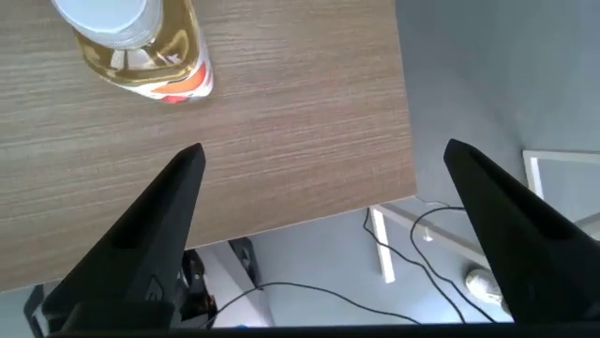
### Which is closer: pixel (127, 268), pixel (428, 66)?
pixel (127, 268)

### Need depth of pixel (25, 99) from the camera. In centimetres, please.
~26.6 cm

### What's the camera depth reading for pixel (66, 220) (centimetres)?
~28.0 cm

### depth of pixel (140, 74)
In centimetres, please.
~16.5 cm

### What's the depth of pixel (250, 129) in this frame (centimetres)?
~30.9 cm

### What's the range from the camera to pixel (49, 40) (centimetres)?
~26.6 cm

